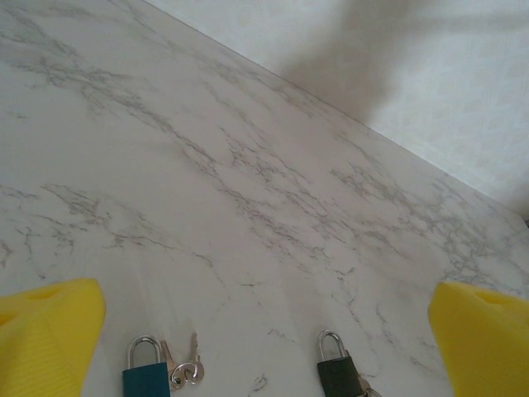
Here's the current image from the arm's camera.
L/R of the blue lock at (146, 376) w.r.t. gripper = Left.
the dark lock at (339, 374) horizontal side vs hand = Right.
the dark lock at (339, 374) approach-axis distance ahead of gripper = 78 mm.
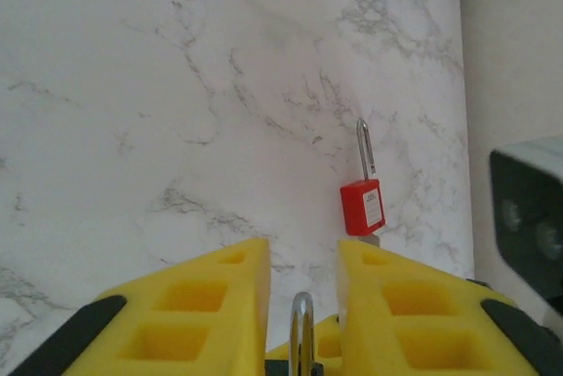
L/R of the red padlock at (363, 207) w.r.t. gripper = Right.
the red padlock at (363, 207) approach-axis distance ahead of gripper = 199 mm.
